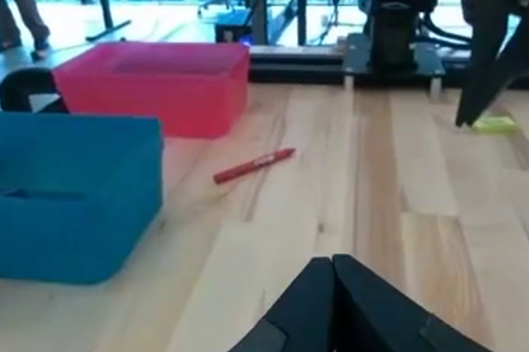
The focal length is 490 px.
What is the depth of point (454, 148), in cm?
46.7
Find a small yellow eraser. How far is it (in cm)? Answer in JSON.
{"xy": [494, 124], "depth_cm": 50.3}
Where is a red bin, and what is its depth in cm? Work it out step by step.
Pixel: (173, 82)
Edge pixels: (57, 86), (246, 92)
Apparent size = sqrt((246 - 57)^2 + (92 - 86)^2) = 189 px
Real size: about 19.4 cm
Depth = focal length * real size / apparent size = 490 * 19.4 / 189 = 50.3 cm
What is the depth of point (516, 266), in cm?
31.7
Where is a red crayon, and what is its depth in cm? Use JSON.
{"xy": [283, 154], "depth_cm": 45.7}
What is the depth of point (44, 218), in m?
0.279
